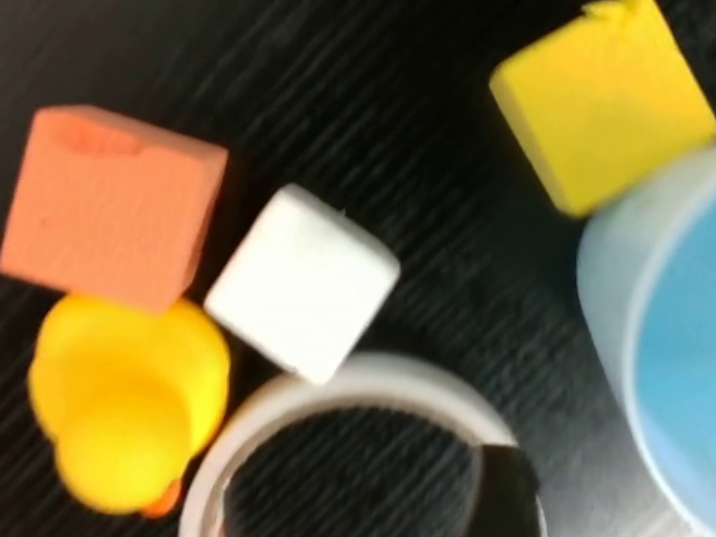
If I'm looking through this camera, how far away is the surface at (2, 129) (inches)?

approx. 9.6 inches

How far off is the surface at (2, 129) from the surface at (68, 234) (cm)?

approx. 5.3 centimeters

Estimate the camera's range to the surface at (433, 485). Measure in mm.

approx. 100 millimeters

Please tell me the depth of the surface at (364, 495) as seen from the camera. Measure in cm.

approx. 25.3 centimeters

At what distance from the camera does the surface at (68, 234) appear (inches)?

approx. 8.3 inches

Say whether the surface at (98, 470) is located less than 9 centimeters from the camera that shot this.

no

